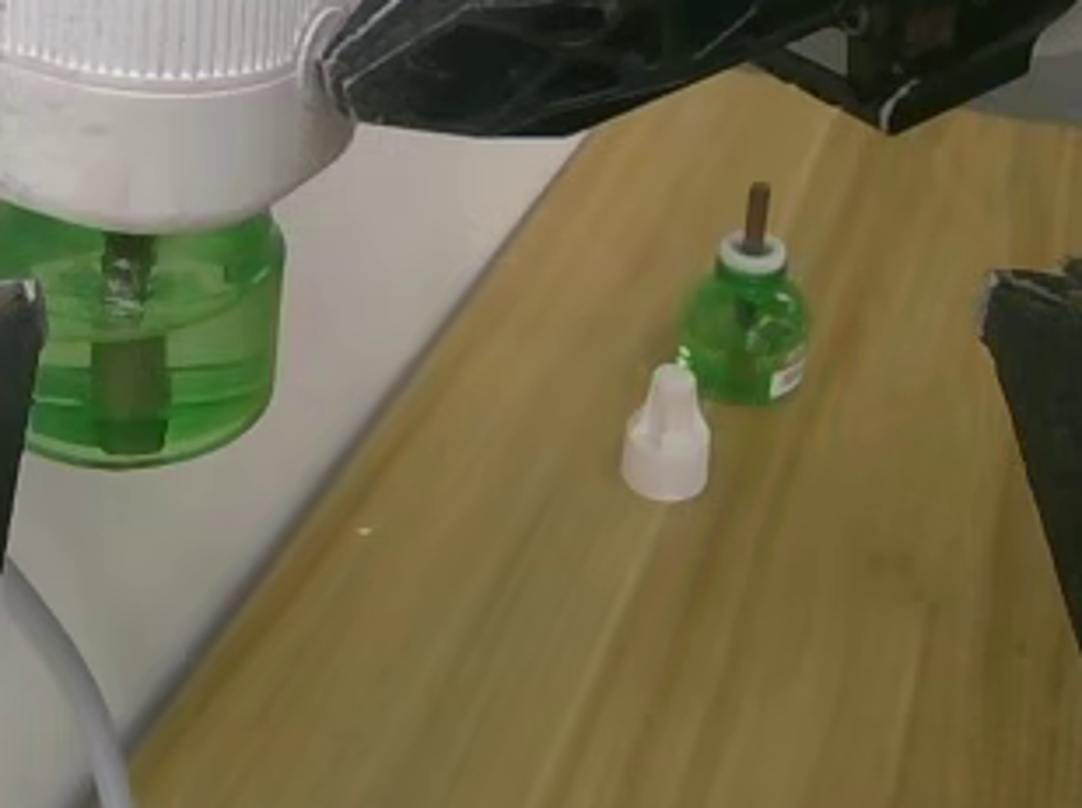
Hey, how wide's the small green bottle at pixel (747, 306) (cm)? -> Approximately 3.5 cm
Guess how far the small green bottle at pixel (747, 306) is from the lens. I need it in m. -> Approximately 0.448 m
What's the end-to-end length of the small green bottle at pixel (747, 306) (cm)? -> Approximately 6.0 cm
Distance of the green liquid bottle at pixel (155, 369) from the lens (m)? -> Approximately 0.174 m
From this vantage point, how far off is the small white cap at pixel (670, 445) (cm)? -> Approximately 42.5 cm
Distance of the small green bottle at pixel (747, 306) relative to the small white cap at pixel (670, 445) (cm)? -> Approximately 5.6 cm
